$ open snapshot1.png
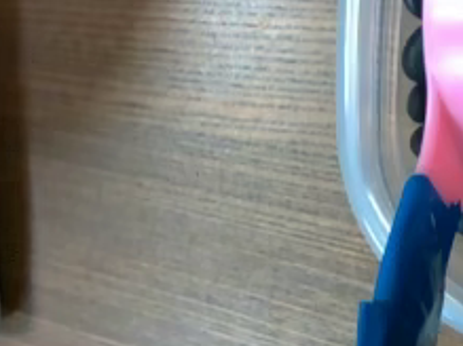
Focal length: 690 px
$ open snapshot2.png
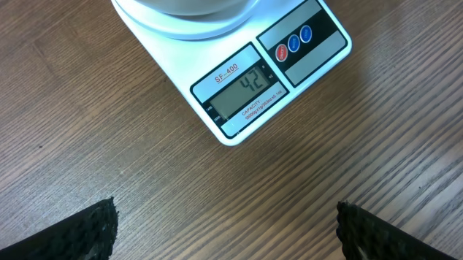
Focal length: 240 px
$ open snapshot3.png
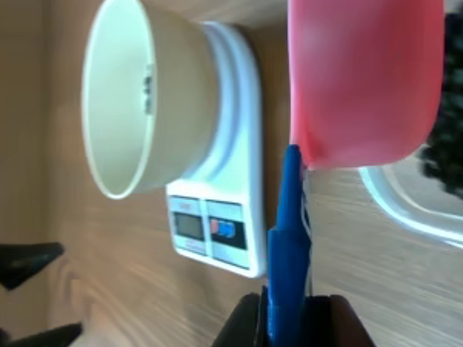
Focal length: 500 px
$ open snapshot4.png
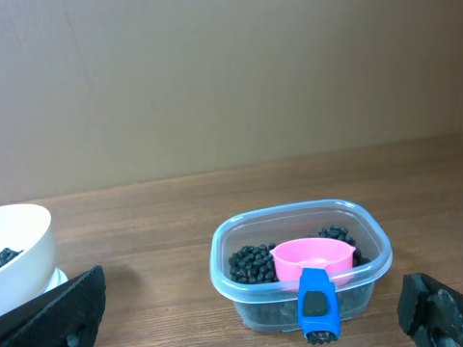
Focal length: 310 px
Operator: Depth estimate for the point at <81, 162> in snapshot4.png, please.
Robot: About 63.1 cm
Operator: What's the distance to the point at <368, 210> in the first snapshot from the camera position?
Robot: About 12.5 cm
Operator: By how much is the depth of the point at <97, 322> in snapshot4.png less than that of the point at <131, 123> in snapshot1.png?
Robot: 15.5 cm
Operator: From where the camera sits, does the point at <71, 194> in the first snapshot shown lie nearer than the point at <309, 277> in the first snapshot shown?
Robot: No
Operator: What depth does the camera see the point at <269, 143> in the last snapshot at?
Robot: About 62.1 cm
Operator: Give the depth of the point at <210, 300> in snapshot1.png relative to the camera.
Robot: About 24.4 cm
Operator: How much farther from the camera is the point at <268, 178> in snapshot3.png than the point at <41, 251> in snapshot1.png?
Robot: 12.5 cm
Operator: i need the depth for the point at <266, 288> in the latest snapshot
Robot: About 24.0 cm
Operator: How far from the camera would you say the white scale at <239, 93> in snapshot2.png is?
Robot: About 20.1 cm
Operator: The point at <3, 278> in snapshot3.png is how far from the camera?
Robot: About 53.8 cm
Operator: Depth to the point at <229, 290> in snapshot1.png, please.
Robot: About 23.8 cm
